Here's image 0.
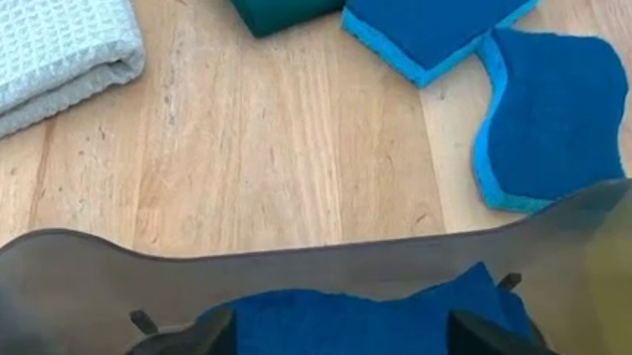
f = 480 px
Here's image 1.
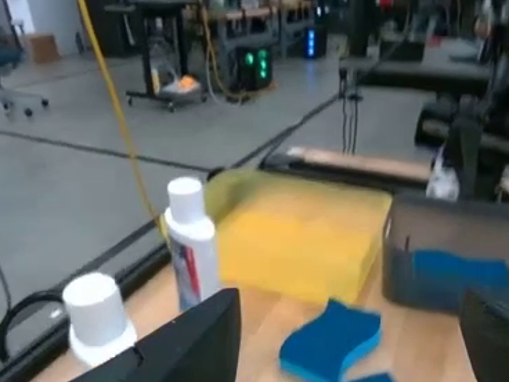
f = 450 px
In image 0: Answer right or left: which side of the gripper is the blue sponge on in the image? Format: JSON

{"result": "right"}

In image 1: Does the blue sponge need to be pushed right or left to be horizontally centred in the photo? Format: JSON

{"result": "left"}

